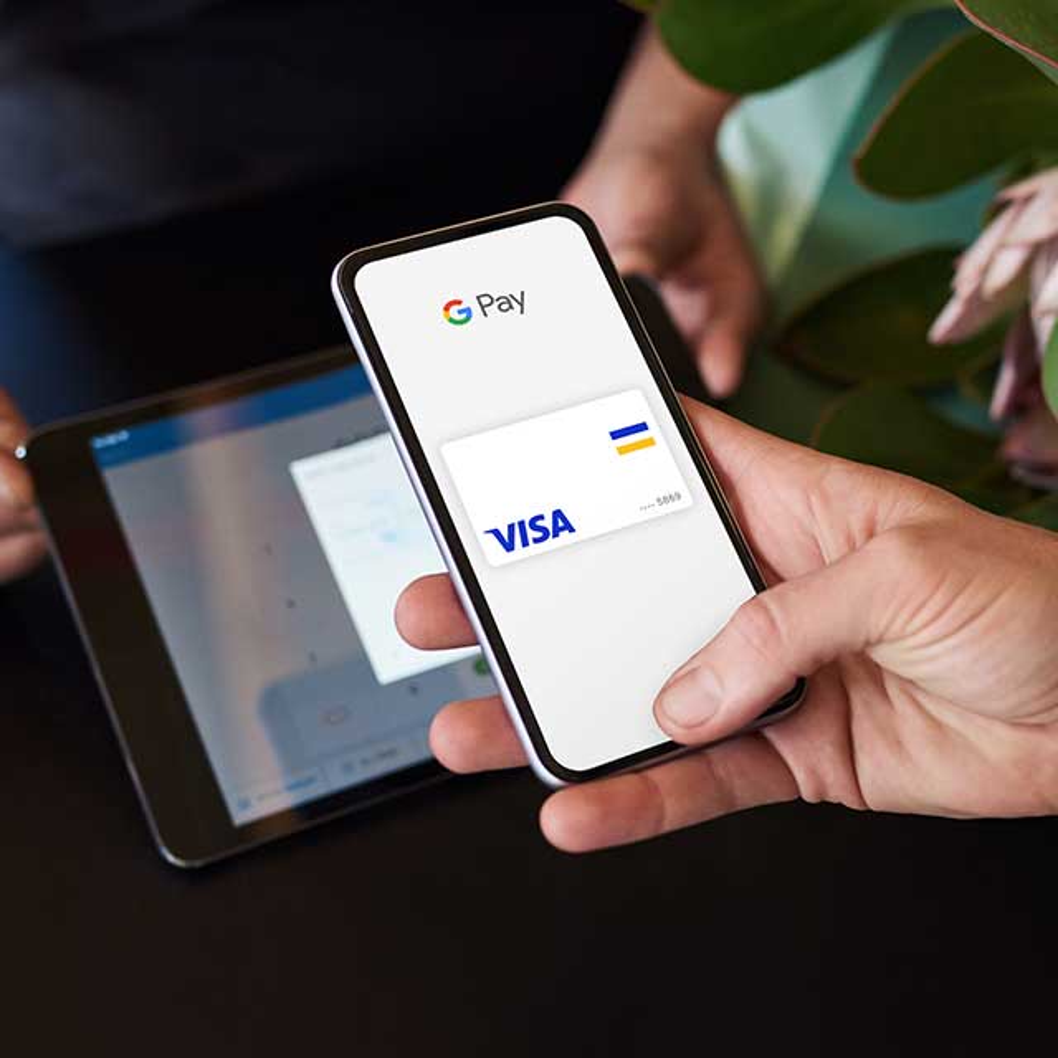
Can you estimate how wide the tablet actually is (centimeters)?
about 13.0 centimetres

